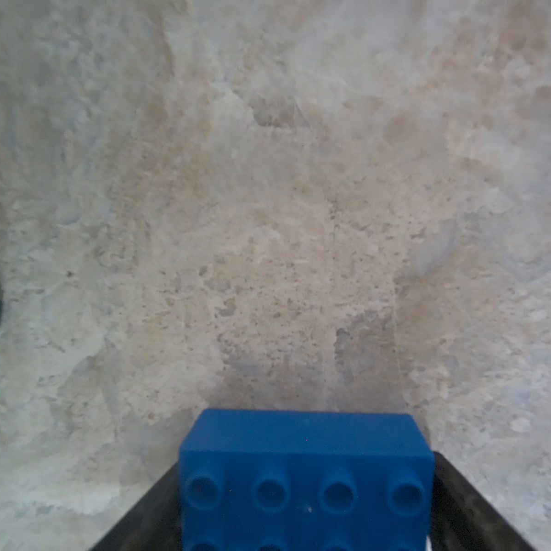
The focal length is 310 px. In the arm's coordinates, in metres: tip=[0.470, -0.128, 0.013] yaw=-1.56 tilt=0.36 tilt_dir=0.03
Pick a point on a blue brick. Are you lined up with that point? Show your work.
Blue brick: at (292, 480)
Where the gripper would land: (312, 462)
Error right in the image ≈ -0.005 m
Error up in the image ≈ 0.010 m, ignoring height (the point only appears below the landing spot because of the viewpoint)
Image right, in the arm's axes = (cos(yaw), sin(yaw)) = (cos(-1.56), sin(-1.56)) = (0.011, -1.000)
Image up, in the arm's axes = (-sin(yaw), cos(yaw)) = (1.000, 0.011)
Move = error right · image right + error up · image up = -0.005 · (0.011, -1.000) + 0.010 · (1.000, 0.011) = (0.010, 0.005) m
Goal = tip + move = (0.470, -0.128) + (0.010, 0.005) = (0.480, -0.123) m
Length of the move = √(0.010² + 0.005²) = 0.011 m
Lined up (within 0.02 m)? 0.011 < 0.02, so yes
